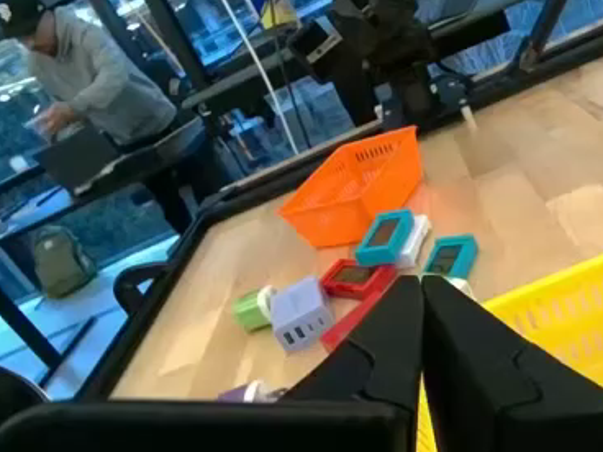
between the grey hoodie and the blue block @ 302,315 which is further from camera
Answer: grey hoodie
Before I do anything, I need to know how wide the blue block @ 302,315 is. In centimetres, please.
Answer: 4.6
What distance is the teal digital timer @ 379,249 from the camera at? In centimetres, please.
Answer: 44.0
